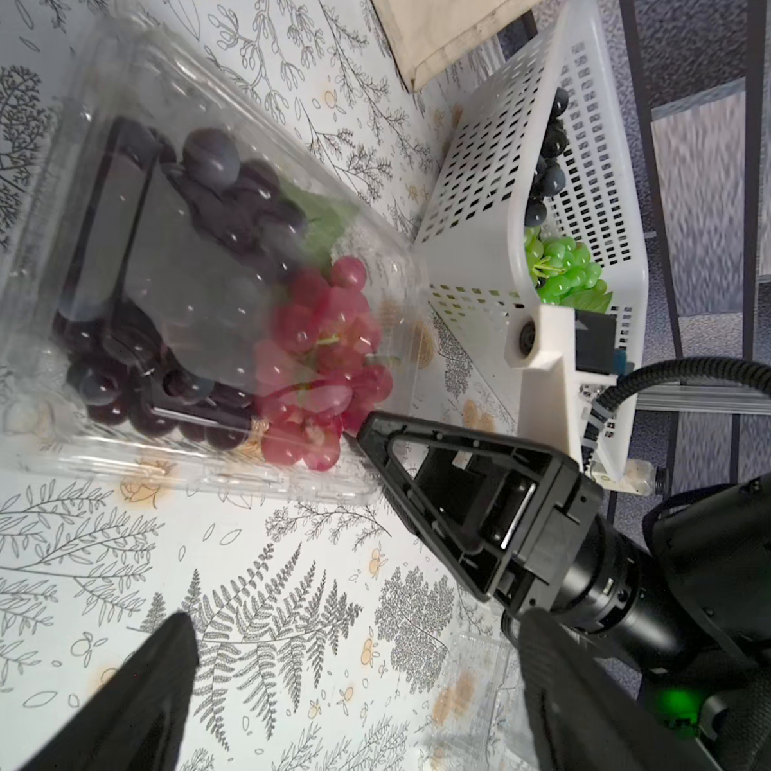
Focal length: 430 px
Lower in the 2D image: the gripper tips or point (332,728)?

Point (332,728)

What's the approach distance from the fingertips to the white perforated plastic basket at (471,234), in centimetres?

22.0 centimetres

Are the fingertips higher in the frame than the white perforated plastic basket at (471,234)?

No

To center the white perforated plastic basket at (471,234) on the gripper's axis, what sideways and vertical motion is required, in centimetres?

Right 7.5 centimetres and up 4.3 centimetres

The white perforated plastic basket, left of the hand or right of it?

Right

